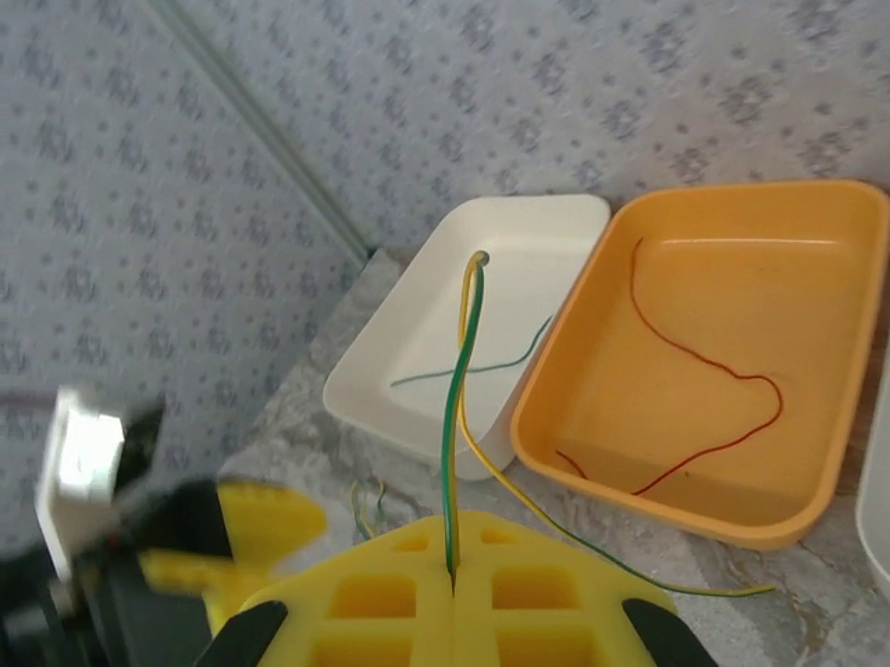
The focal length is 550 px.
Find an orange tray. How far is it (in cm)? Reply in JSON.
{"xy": [761, 277], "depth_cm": 54.2}
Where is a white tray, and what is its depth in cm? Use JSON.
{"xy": [538, 239], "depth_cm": 73.7}
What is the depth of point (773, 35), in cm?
42.9
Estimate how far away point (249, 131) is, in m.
0.840
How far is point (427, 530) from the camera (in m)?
0.083
